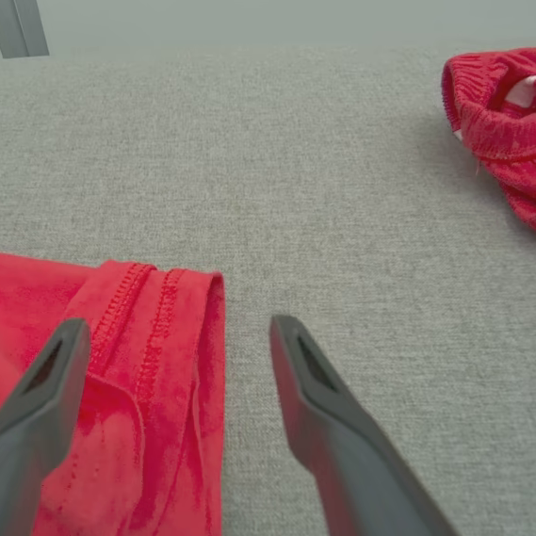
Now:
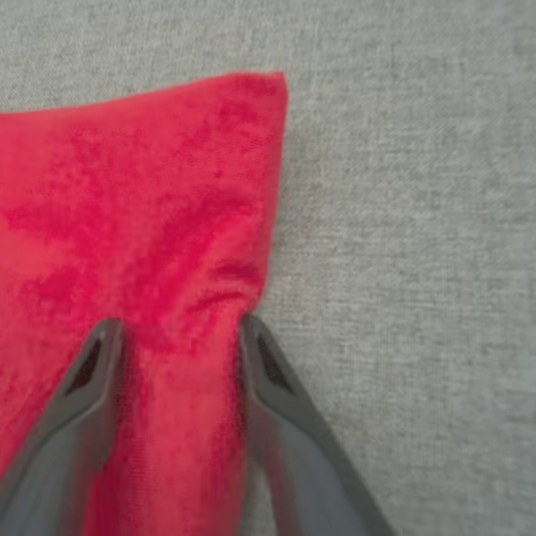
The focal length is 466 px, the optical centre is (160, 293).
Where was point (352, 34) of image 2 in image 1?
[4, 208]
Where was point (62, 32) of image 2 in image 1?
out of view
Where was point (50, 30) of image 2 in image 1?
out of view
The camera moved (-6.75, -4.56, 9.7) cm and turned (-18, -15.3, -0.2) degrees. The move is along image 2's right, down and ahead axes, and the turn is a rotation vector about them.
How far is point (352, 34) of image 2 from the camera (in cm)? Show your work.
Same point in image 1: (4, 208)
Lens distortion: small
With the camera's turn undone = (4, 208) rotated by (18, 15.3, 0.2) degrees = (126, 50)
Disparity in x = 126 - 352 = -226 px
Pixels from centre = 126 - 160 = -34 px
Depth = (focal length × move right - pixels from centre × move ahead) / disparity = (466 × (-6.75) - (-34) × 9.7) / (-226) = (-3145.5 - (-329.8)) / (-226) = -2815.7 / (-226) = 12.5 cm
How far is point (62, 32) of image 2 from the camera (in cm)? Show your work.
Same point in image 1: out of view, so can't triangulate
Depth by eye ≈ 16.0 cm
